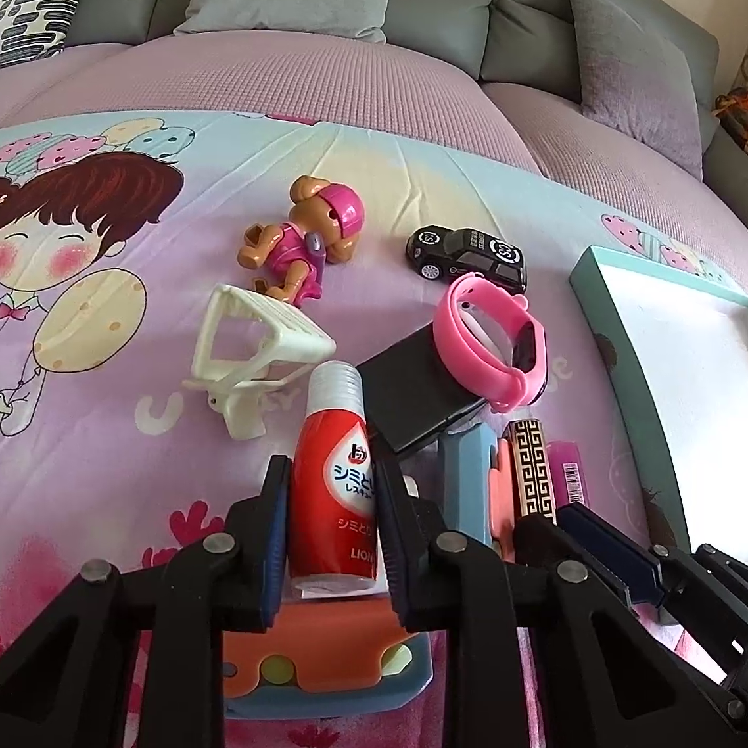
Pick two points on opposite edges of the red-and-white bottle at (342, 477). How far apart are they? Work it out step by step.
Real size ≈ 2.2 cm
Edge pixels: (291, 477), (373, 477)
Apparent size = 373 - 291 = 82 px
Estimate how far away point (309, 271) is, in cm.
18.4
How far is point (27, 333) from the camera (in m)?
0.165
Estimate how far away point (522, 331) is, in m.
0.165
